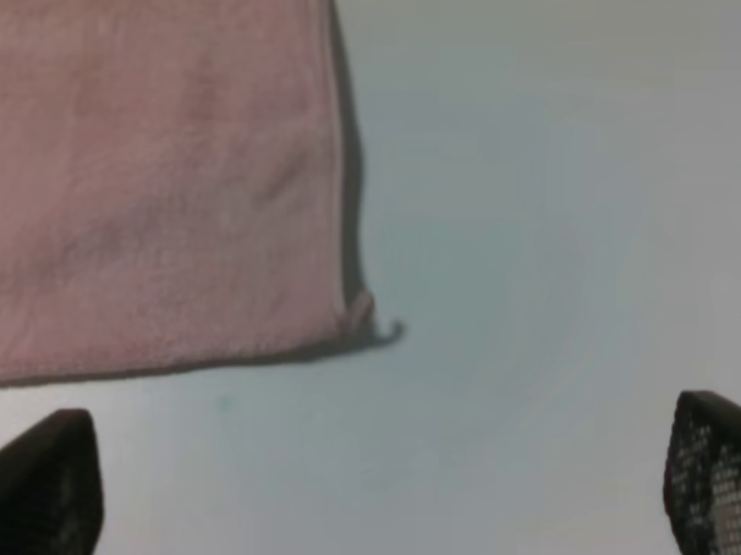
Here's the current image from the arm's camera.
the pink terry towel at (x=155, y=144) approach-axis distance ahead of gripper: 13.5 inches.
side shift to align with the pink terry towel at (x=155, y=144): Left 4.6 inches.
